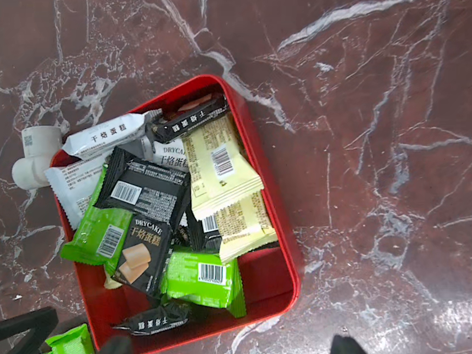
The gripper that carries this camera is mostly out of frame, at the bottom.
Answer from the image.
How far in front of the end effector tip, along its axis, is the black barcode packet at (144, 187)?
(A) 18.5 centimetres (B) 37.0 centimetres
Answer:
(A)
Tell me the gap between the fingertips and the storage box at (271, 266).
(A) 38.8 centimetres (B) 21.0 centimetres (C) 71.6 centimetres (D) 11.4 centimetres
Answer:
(B)
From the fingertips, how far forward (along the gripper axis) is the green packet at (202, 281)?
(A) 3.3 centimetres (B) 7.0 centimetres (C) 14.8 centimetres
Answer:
(C)
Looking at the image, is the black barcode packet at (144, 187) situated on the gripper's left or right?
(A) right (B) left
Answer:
(B)
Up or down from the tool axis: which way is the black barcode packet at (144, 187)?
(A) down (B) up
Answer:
(A)
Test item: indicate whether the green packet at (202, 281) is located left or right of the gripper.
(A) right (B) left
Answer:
(B)
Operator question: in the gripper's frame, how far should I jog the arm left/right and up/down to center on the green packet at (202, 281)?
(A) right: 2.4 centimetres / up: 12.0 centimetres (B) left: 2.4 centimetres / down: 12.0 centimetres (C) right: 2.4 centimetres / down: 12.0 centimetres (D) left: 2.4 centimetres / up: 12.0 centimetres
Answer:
(B)
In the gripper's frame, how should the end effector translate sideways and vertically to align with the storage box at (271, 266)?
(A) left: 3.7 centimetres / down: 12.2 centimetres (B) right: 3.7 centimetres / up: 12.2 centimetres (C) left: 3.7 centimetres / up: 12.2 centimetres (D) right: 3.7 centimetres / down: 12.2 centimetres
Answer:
(D)
